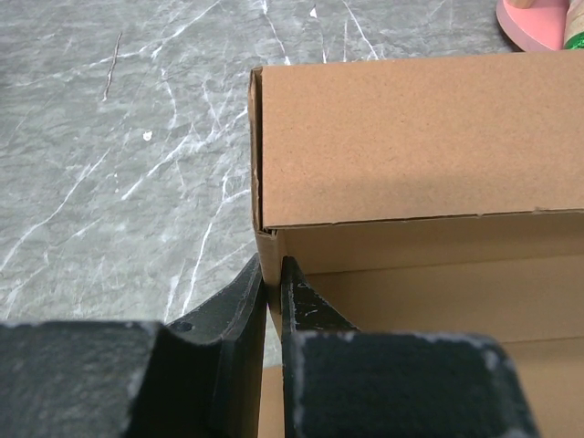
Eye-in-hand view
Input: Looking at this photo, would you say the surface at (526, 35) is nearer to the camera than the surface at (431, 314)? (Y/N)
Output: N
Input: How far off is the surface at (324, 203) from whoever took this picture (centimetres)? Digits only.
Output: 9.2
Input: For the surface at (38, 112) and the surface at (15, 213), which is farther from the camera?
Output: surface at (38, 112)
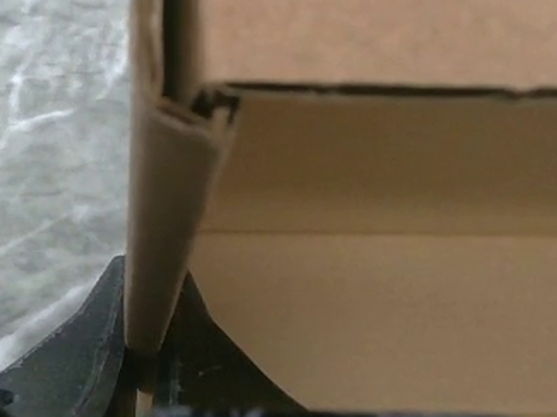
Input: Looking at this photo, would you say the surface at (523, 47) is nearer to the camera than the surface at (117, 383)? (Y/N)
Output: Y
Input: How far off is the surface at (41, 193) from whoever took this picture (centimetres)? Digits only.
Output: 26.0
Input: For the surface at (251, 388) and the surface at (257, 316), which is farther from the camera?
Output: surface at (257, 316)
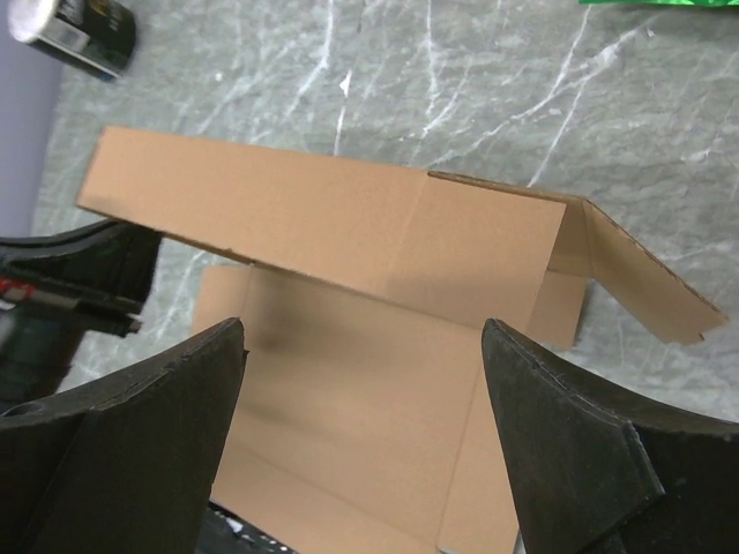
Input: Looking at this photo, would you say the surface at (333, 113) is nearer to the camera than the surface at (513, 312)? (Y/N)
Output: N
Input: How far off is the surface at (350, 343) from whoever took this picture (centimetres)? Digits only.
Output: 41.6
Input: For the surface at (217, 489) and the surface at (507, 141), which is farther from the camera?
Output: surface at (217, 489)
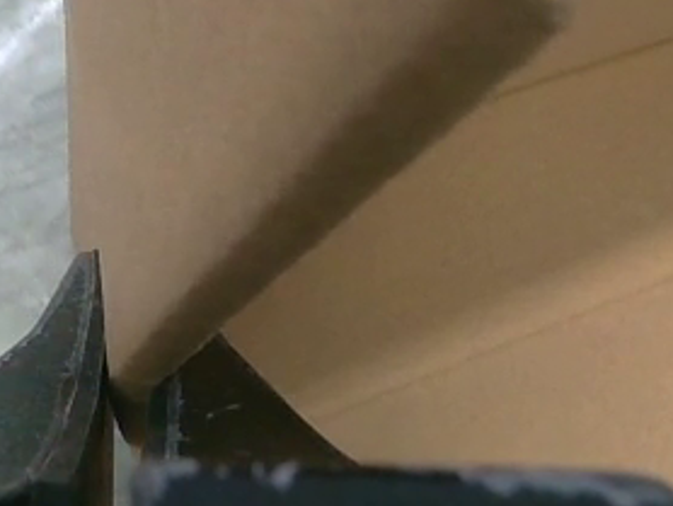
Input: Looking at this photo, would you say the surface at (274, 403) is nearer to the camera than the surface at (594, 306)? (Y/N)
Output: Y
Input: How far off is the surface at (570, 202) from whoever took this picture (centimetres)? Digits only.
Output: 24.7
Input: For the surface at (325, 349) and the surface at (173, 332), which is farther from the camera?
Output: surface at (325, 349)
